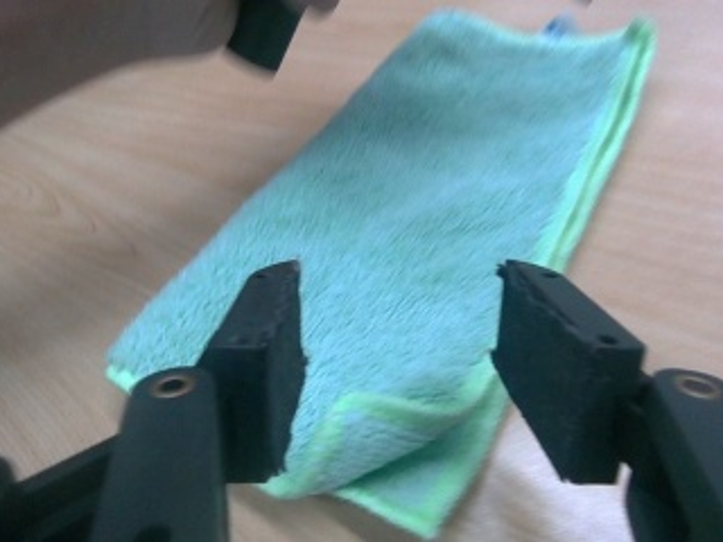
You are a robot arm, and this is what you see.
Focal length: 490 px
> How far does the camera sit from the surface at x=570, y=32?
Approximately 272mm
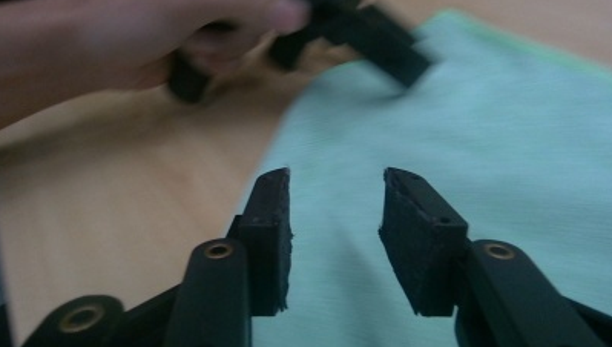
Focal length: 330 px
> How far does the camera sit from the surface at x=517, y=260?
Approximately 67mm
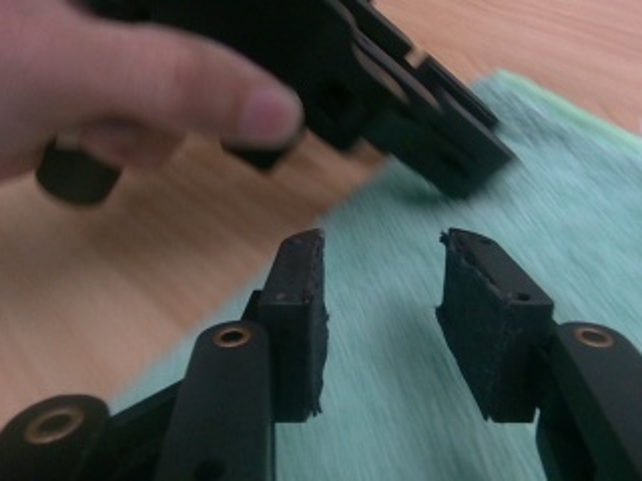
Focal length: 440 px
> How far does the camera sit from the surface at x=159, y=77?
Approximately 95mm
